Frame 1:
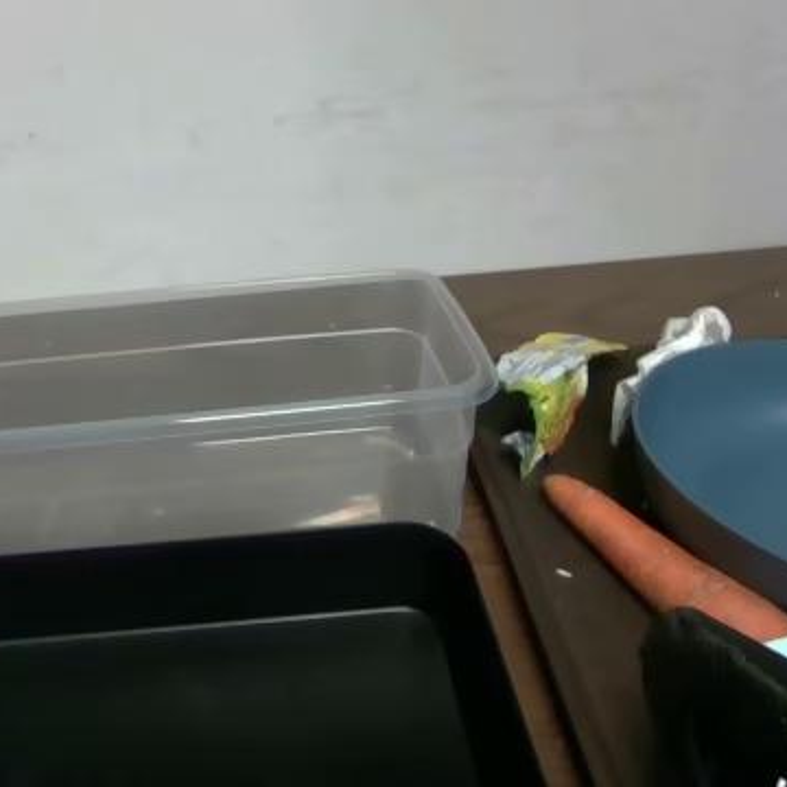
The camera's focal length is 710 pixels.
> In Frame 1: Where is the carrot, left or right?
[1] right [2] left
[1]
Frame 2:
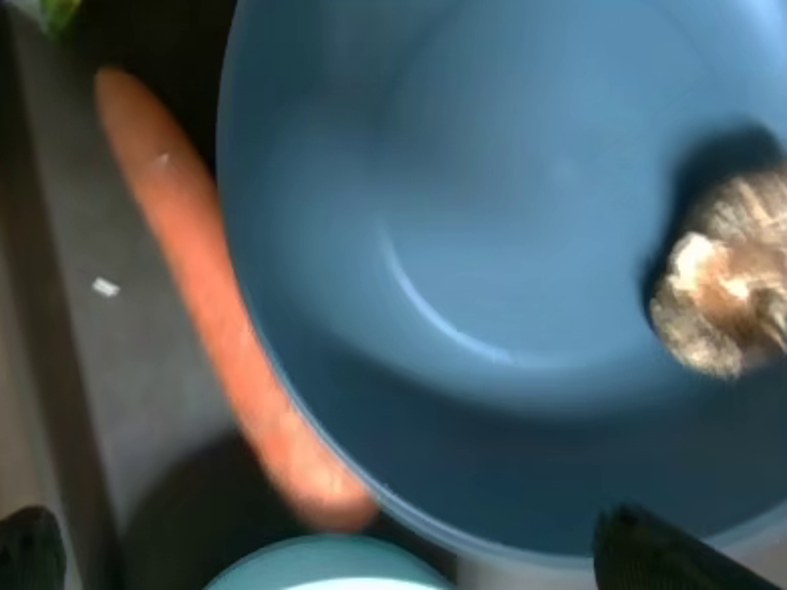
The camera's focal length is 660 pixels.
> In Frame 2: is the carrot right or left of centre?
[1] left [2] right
[1]
